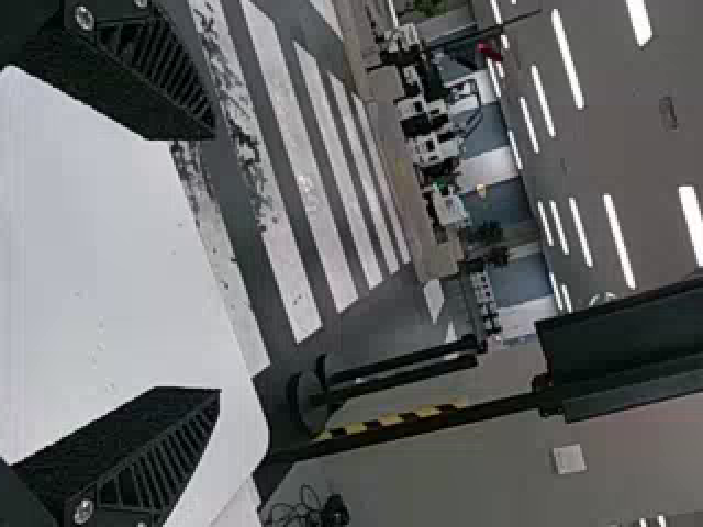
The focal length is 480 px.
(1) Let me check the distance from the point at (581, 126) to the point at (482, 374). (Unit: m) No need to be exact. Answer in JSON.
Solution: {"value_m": 4.89}
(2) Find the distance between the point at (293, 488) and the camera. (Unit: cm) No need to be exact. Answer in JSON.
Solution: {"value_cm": 211}
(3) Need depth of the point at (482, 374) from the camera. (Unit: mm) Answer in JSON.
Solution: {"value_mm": 2566}
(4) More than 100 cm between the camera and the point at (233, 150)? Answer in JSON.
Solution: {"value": true}
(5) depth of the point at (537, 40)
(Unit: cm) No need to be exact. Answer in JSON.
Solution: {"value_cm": 714}
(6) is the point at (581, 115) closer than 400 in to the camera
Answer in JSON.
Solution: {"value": true}
